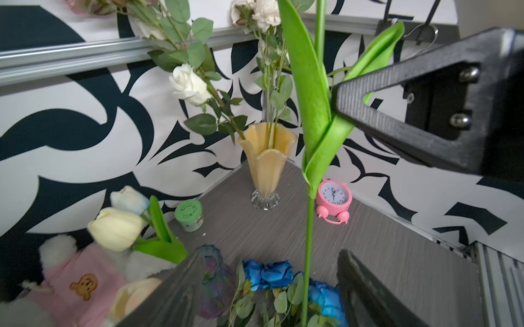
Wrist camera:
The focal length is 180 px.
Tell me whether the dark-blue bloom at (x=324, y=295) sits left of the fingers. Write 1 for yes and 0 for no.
0
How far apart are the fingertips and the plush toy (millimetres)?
My estimate: 445 millimeters.
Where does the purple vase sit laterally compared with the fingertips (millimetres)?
Approximately 86 millimeters to the left.
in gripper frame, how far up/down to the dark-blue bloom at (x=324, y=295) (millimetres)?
It's 271 millimeters down.
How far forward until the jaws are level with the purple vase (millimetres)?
The purple vase is 133 millimeters ahead.
